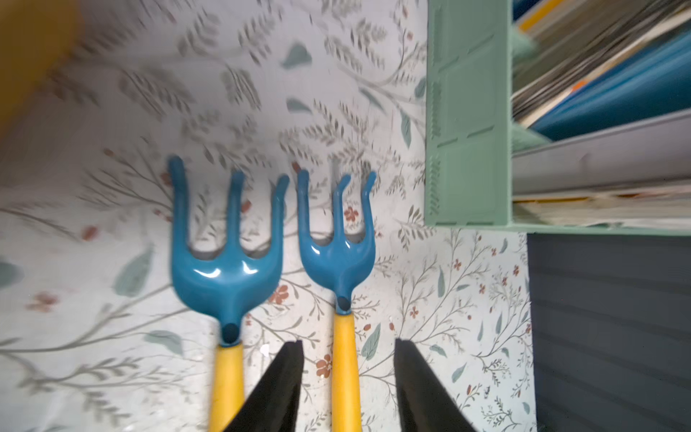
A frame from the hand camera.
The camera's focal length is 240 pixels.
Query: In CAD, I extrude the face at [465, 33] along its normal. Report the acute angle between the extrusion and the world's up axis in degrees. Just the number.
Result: 85
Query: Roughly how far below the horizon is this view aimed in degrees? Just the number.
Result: 59
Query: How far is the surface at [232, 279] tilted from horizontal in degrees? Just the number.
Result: 9
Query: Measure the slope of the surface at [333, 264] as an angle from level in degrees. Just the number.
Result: 7
